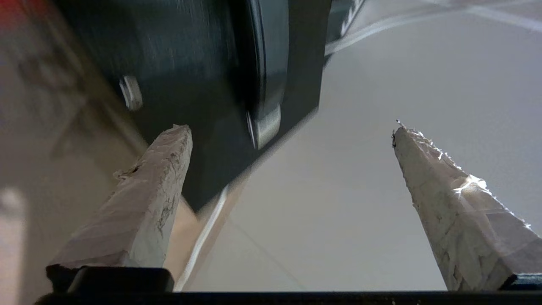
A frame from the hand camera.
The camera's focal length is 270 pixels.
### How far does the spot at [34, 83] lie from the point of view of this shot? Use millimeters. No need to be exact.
about 232 mm

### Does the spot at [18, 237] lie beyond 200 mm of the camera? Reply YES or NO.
YES

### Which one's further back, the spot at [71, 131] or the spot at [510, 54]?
the spot at [510, 54]

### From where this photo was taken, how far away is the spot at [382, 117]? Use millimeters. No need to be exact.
about 481 mm

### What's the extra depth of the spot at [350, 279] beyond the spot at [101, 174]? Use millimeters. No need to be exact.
about 161 mm

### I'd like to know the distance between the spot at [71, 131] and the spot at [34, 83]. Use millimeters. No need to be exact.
about 57 mm

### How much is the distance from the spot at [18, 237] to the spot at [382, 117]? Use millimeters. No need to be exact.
about 525 mm

